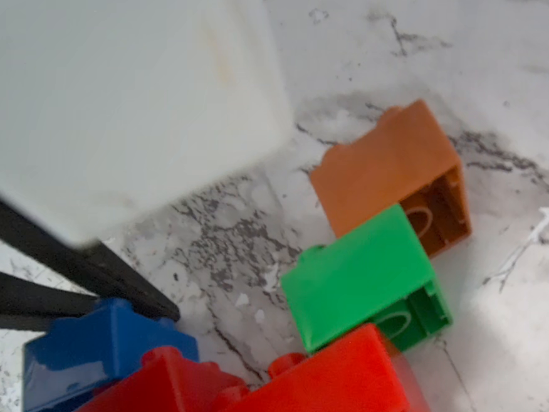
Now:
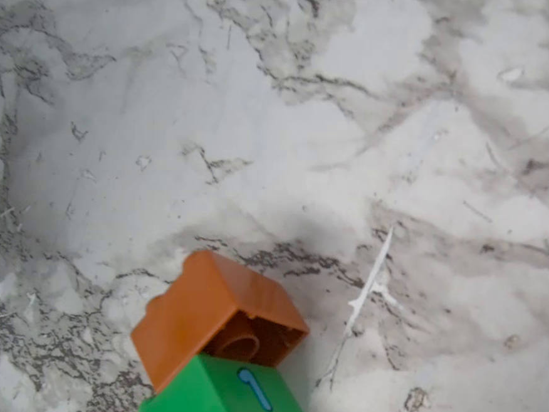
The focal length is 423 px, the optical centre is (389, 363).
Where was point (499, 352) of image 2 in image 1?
out of view
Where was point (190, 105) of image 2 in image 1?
out of view
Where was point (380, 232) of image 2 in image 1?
out of view
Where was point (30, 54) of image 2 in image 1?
out of view
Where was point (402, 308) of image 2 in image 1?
out of view
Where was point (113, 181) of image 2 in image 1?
[276, 26]
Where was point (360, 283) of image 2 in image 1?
out of view
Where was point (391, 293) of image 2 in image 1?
out of view
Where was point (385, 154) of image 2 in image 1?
out of view
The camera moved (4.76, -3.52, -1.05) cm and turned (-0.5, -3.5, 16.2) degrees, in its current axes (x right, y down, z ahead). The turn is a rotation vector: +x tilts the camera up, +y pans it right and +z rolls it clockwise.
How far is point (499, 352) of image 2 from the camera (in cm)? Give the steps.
Match in image 1: out of view, so can't triangulate
Depth by eye ≈ 10.7 cm
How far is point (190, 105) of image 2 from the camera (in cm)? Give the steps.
Match in image 1: out of view, so can't triangulate
Depth by eye ≈ 15.9 cm
